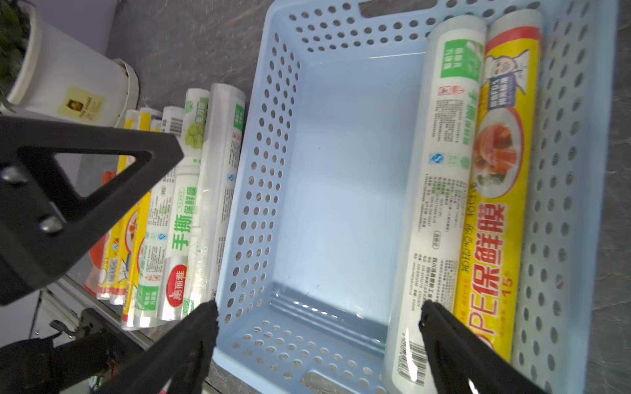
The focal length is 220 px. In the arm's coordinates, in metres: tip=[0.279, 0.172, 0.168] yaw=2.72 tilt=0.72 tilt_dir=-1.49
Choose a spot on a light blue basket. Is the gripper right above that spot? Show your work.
Light blue basket: at (314, 231)
Spot straight below the gripper: (373, 265)
Gap right in the image: about -0.068 m
Gap up in the image: about 0.032 m
Image right, in the arm's axes = (cos(yaw), sin(yaw)) = (cos(2.72), sin(2.72)) = (-0.912, 0.409)
Image up, in the arm's axes = (-sin(yaw), cos(yaw)) = (-0.409, -0.912)
Move = gap right * image right + gap up * image up = -0.068 * (-0.912, 0.409) + 0.032 * (-0.409, -0.912) = (0.049, -0.057) m
Target = tip + move = (0.279, 0.172) + (0.049, -0.057) = (0.328, 0.115) m
Distance to move = sqrt(0.049^2 + (-0.057)^2) = 0.075 m
Lined up (within 0.02 m)? 0.075 >= 0.02, so no
